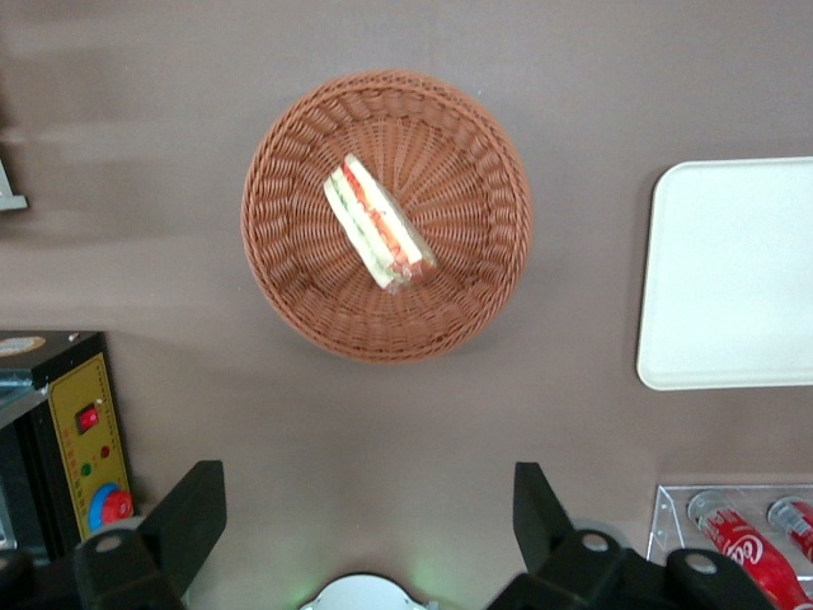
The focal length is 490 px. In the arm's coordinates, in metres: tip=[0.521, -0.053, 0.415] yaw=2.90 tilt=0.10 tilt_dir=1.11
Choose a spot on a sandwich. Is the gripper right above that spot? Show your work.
Sandwich: pixel (377, 225)
Spot straight below the gripper: (401, 284)
Error right in the image ≈ -0.023 m
Error up in the image ≈ 0.050 m
Image right, in the arm's axes = (cos(yaw), sin(yaw)) = (cos(2.90), sin(2.90)) = (-0.971, 0.239)
Image up, in the arm's axes = (-sin(yaw), cos(yaw)) = (-0.239, -0.971)
Move = error right * image right + error up * image up = -0.023 * (-0.971, 0.239) + 0.050 * (-0.239, -0.971) = (0.010, -0.054) m
New position = tip + move = (0.521, -0.053) + (0.010, -0.054) = (0.531, -0.107) m
Distance to move = sqrt(0.010^2 + (-0.054)^2) = 0.055 m
Lined up (within 0.02 m)? 0.055 >= 0.02, so no
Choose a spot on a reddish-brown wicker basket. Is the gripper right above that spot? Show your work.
Reddish-brown wicker basket: pixel (305, 305)
Spot straight below the gripper: (401, 284)
Error right in the image ≈ -0.110 m
Error up in the image ≈ -0.043 m
Image right, in the arm's axes = (cos(yaw), sin(yaw)) = (cos(2.90), sin(2.90)) = (-0.971, 0.239)
Image up, in the arm's axes = (-sin(yaw), cos(yaw)) = (-0.239, -0.971)
Move = error right * image right + error up * image up = -0.110 * (-0.971, 0.239) + (-0.043) * (-0.239, -0.971) = (0.117, 0.015) m
New position = tip + move = (0.521, -0.053) + (0.117, 0.015) = (0.638, -0.038) m
Distance to move = sqrt(0.117^2 + 0.015^2) = 0.118 m
Lined up (within 0.02 m)? 0.118 >= 0.02, so no
